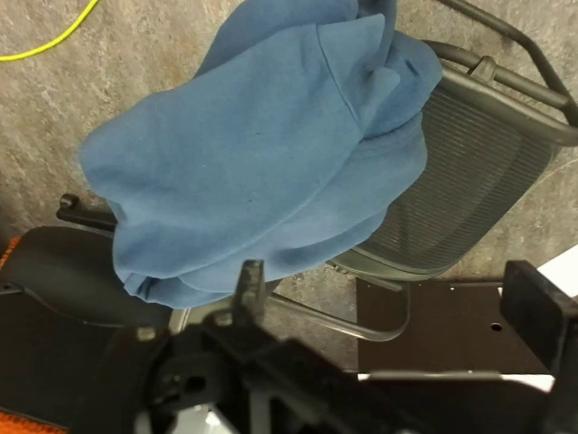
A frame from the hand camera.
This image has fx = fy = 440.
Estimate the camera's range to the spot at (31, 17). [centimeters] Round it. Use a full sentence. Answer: The spot at (31, 17) appears at a camera distance of 119 cm.
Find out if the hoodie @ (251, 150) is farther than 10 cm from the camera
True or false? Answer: True.
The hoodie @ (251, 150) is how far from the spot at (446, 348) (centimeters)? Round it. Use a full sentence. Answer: A string stretched from the spot at (446, 348) to the hoodie @ (251, 150) would measure 127 cm.
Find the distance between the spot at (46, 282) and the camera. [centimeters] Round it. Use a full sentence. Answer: The camera is separated from the spot at (46, 282) by 101 cm.
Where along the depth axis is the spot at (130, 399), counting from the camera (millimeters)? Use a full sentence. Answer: The distance from the camera to the spot at (130, 399) is 88 mm.
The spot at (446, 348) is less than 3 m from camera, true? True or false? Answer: True.
